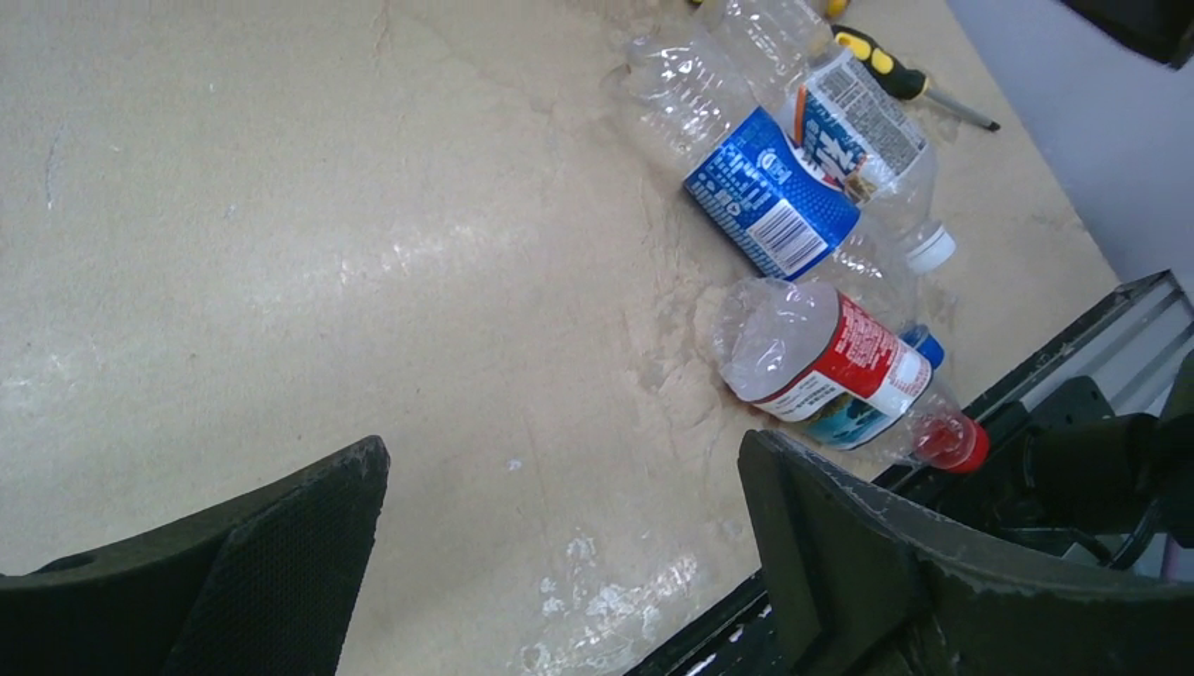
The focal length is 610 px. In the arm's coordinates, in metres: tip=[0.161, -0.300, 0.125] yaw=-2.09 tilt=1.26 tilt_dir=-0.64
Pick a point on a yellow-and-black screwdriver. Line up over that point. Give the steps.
Yellow-and-black screwdriver: at (906, 83)
Going straight down, the gripper lands at: (478, 501)
Error right in the image ~ 0.274 m
Error up in the image ~ 0.305 m
Image right, in the arm's axes = (cos(yaw), sin(yaw)) = (cos(-2.09), sin(-2.09)) = (-0.496, -0.868)
Image up, in the arm's axes = (-sin(yaw), cos(yaw)) = (0.868, -0.496)
Move = error right * image right + error up * image up = 0.274 * (-0.496, -0.868) + 0.305 * (0.868, -0.496) = (0.129, -0.389) m
Target = tip + move = (0.161, -0.300) + (0.129, -0.389) = (0.290, -0.689) m
Distance to move = sqrt(0.129**2 + (-0.389)**2) = 0.410 m
Lined up to begin with (within 0.02 m)? 0.410 >= 0.02, so no
